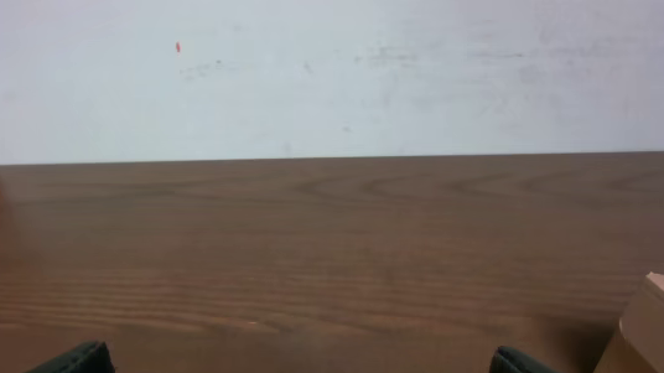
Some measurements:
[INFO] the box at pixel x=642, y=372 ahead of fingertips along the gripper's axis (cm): 9
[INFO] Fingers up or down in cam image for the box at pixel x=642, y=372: down
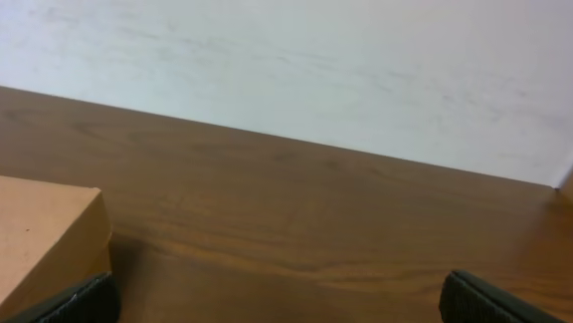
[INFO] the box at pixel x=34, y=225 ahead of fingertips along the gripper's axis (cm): 9
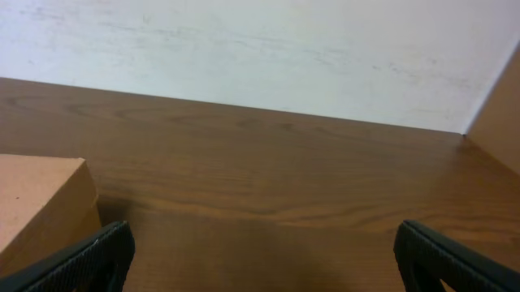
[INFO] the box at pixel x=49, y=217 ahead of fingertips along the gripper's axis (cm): 7
